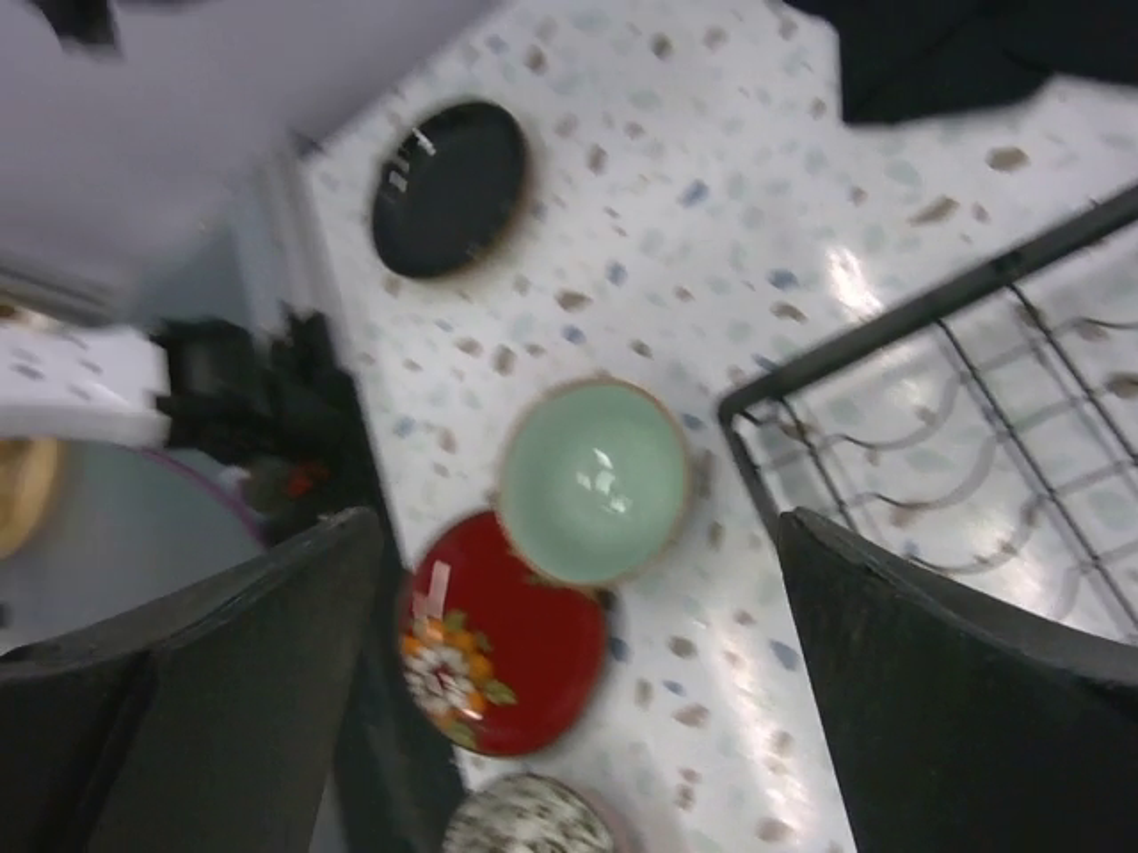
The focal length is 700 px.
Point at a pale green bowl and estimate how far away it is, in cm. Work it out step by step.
Pixel: (594, 480)
Endpoints: (573, 584), (614, 380)
Apparent span = √((614 - 573)² + (584 - 380)²) = 208 px
True span ≈ 11.8 cm
Distance = focal length · true span / apparent span = 700 · 11.8 / 208 = 39.7 cm
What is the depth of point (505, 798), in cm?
40.9
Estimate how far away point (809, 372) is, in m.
0.364
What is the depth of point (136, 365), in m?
0.425
